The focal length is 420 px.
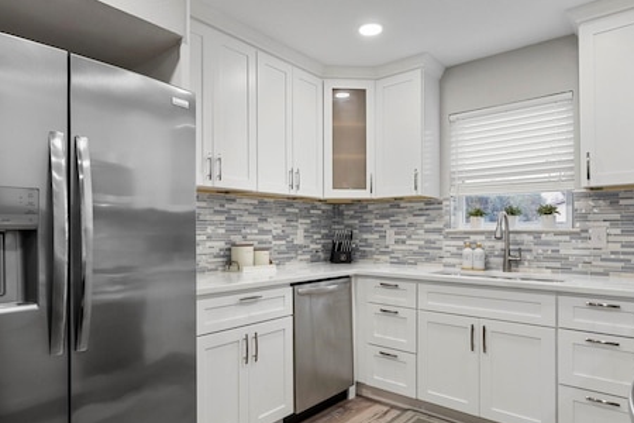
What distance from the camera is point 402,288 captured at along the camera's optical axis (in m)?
2.76

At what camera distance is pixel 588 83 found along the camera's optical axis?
8.08 feet

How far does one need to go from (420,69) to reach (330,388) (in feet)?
7.51

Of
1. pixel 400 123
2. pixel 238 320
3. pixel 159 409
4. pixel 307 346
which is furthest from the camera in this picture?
pixel 400 123

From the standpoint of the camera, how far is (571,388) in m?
2.16

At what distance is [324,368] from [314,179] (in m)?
1.34

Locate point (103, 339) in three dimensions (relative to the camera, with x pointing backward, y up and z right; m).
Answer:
(-1.43, -0.44, -0.74)

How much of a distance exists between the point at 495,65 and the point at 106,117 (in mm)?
2699

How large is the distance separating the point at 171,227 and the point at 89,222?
13.1 inches

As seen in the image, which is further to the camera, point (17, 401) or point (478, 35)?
point (478, 35)

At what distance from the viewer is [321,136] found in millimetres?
3265

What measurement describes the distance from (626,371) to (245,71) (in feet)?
8.48

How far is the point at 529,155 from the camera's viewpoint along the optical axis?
9.75 ft

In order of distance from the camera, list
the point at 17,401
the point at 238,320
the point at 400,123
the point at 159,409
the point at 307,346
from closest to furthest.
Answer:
the point at 17,401, the point at 159,409, the point at 238,320, the point at 307,346, the point at 400,123

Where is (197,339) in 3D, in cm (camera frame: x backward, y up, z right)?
(-193, -59, -56)

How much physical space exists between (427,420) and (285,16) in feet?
8.45

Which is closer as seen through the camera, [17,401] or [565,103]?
[17,401]

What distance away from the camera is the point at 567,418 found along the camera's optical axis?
216 cm

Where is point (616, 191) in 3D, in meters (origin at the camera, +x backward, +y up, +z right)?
(-2.59, 0.12, 1.79)

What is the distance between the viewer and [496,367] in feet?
7.86

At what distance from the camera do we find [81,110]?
1402 mm

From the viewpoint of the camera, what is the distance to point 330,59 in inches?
125

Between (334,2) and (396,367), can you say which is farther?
(396,367)
